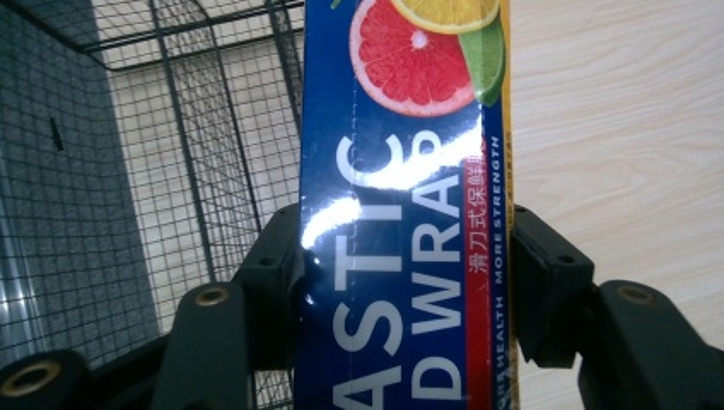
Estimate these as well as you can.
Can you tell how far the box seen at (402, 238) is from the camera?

7.6 cm

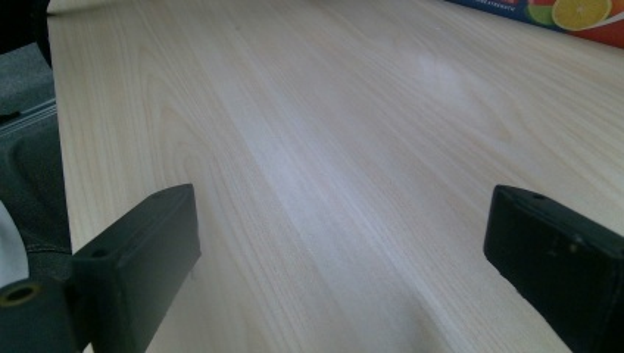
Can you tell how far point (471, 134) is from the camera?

18.4 cm

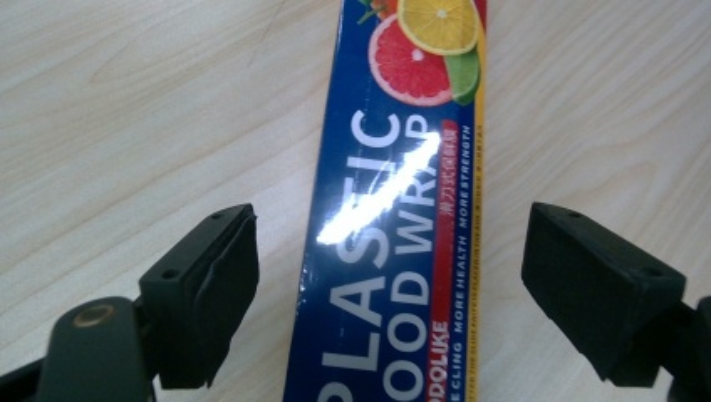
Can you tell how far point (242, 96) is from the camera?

15.7 cm

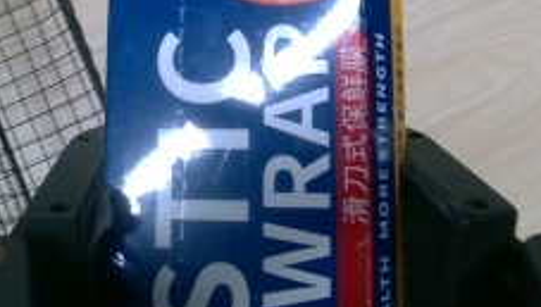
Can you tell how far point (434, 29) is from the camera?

36.5 cm

